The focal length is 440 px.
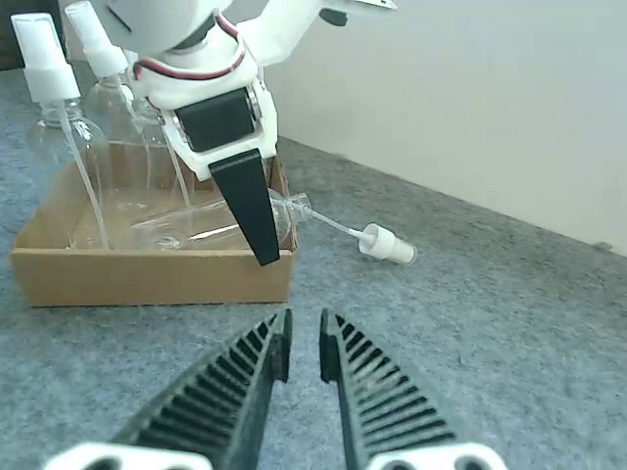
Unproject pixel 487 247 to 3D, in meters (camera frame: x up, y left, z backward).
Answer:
(-0.010, -0.138, -0.375)

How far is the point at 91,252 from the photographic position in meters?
0.240

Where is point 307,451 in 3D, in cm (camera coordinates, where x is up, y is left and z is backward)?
(-10.0, 0.8, -20.6)

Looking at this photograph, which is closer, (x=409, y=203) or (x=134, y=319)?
(x=134, y=319)

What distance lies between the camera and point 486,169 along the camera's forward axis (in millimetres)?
420

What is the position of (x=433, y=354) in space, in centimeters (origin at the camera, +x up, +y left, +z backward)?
(-7.2, -6.5, -26.6)

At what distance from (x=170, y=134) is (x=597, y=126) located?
0.335m

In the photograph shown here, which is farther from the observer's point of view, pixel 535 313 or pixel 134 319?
pixel 535 313

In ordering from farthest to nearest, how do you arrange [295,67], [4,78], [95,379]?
[4,78] → [295,67] → [95,379]

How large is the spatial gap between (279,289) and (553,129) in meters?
0.274

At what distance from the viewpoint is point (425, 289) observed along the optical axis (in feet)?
1.039

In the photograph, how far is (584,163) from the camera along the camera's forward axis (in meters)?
0.377

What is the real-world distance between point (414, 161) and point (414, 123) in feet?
0.124

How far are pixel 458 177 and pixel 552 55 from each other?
0.129m

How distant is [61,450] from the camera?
19.2cm

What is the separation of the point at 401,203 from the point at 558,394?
0.705 ft

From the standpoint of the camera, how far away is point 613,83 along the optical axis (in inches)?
13.48

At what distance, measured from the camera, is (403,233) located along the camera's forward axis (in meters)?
0.375

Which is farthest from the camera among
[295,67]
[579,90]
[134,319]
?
[295,67]

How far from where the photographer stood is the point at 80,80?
1.922 feet

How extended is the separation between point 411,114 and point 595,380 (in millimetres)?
276

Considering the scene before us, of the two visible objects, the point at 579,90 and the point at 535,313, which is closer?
the point at 535,313

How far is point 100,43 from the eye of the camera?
0.278 meters
